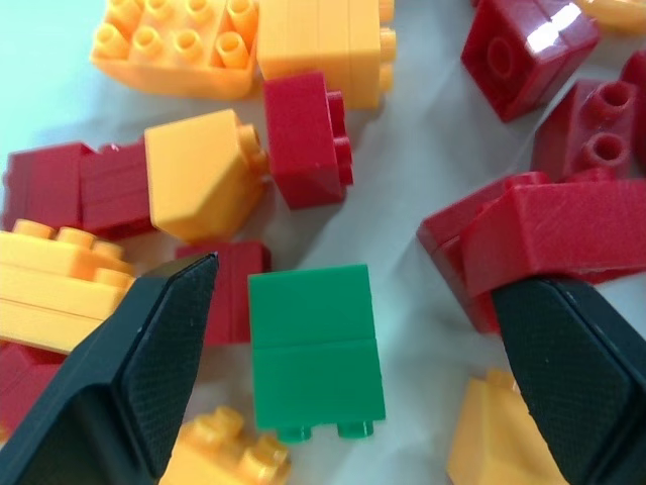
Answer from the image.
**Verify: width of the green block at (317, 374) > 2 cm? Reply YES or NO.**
YES

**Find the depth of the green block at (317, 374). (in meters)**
0.095

